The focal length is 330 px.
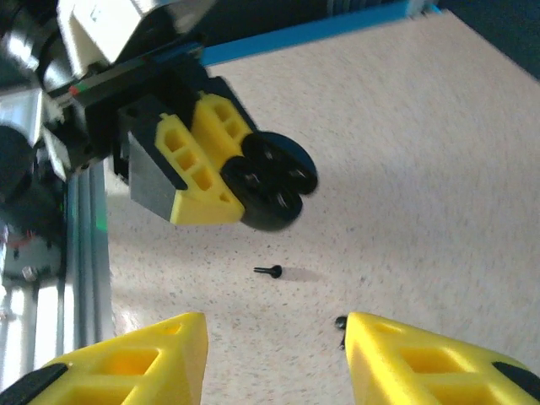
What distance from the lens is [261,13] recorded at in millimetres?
648

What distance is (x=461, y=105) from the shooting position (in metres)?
0.519

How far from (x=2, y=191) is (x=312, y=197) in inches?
14.00

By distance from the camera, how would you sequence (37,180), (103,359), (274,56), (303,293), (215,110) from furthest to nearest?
(274,56)
(37,180)
(303,293)
(215,110)
(103,359)

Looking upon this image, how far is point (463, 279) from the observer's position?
0.368 m

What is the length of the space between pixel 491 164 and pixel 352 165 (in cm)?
19.1

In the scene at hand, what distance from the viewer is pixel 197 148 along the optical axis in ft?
0.546

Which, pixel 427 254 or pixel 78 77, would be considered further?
pixel 427 254

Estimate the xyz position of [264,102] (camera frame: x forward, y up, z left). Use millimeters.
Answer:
(546, 171, 11)

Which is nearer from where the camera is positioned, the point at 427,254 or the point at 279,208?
the point at 279,208

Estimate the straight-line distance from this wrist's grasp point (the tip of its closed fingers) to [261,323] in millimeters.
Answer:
277

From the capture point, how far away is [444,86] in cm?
54.6

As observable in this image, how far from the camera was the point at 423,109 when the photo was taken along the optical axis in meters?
0.518

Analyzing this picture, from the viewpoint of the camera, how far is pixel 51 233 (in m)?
0.420

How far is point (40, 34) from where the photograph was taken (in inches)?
6.67

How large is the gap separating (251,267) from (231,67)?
39.2 cm

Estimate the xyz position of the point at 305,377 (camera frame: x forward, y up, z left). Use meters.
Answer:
(0.324, -0.169, -0.034)

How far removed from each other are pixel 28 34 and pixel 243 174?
0.134m

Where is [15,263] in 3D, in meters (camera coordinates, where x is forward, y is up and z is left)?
(0.396, -0.070, 0.310)

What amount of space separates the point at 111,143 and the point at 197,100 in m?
0.050

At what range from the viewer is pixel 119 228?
42.9 centimetres

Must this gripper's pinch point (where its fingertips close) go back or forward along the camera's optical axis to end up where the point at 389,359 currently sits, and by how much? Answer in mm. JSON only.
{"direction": "back", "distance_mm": 29}

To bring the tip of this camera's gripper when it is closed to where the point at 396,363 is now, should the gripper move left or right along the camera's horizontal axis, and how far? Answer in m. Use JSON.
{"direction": "right", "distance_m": 0.023}

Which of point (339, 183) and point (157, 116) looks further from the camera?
point (339, 183)

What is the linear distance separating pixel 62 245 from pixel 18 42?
0.308 meters

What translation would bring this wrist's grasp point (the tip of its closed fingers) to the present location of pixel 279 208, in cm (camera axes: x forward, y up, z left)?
(8.0, 3.3, -0.3)

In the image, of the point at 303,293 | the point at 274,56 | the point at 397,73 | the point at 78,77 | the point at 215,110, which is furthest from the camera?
the point at 274,56
